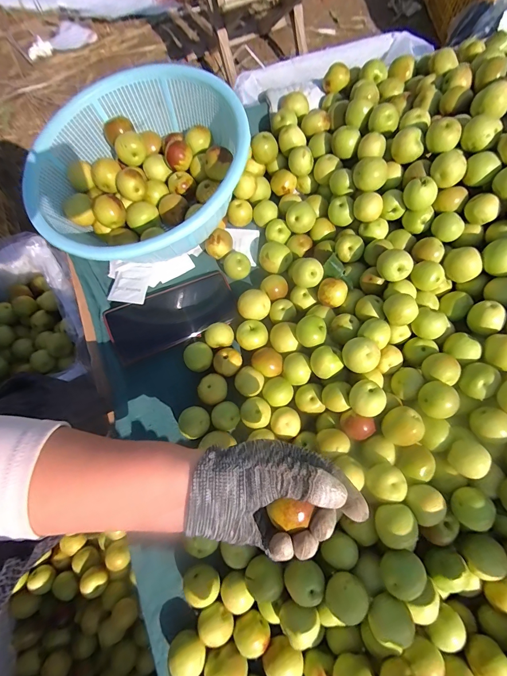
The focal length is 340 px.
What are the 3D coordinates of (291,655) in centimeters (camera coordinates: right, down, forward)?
(3.5, 29.9, 31.9)

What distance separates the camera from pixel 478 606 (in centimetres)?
33.9

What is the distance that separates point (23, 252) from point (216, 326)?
0.438m

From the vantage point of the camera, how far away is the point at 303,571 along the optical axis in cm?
31.3

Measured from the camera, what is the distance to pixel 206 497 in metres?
0.231

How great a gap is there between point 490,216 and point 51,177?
0.526m

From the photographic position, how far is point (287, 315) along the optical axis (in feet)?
1.392

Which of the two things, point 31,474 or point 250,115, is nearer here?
point 31,474

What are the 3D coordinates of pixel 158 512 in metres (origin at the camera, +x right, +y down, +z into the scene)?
(-0.067, 0.123, 0.238)

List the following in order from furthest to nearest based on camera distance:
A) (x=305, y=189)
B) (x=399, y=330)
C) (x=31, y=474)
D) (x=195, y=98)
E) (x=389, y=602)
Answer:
(x=305, y=189) > (x=195, y=98) > (x=399, y=330) > (x=389, y=602) > (x=31, y=474)

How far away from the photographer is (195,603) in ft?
1.093

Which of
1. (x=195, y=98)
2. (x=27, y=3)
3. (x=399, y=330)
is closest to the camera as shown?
(x=399, y=330)

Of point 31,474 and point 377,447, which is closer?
point 31,474

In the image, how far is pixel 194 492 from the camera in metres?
0.230

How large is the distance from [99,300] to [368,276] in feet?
1.129

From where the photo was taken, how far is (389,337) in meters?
0.386

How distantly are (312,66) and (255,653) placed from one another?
104.1 cm

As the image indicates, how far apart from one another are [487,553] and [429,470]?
0.283ft

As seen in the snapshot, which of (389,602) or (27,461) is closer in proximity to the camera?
(27,461)

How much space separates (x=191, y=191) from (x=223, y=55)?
0.785 meters

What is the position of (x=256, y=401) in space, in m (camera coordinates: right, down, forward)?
(0.004, 0.074, 0.392)

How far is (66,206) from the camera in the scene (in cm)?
42.5

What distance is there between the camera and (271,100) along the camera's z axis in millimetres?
523
